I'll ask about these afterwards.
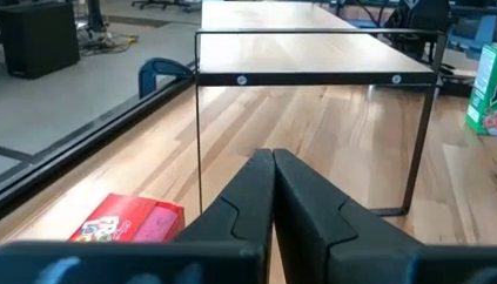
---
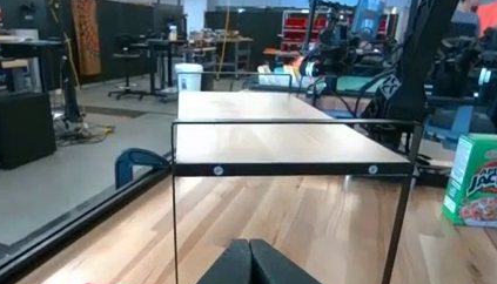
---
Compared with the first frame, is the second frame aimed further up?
yes
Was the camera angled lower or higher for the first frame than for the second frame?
lower
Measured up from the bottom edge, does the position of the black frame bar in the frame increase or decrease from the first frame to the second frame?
decrease
